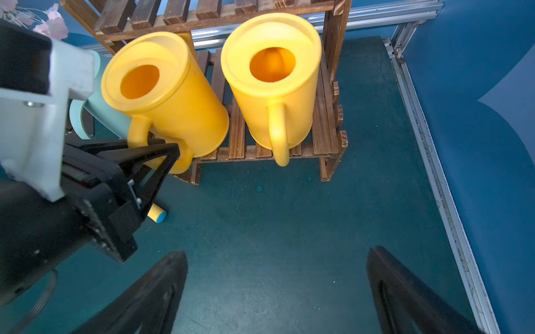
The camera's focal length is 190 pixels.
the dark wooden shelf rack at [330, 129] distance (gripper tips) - 21.1 cm.
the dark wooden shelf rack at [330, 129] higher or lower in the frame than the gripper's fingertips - Higher.
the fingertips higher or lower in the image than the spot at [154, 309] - Higher.
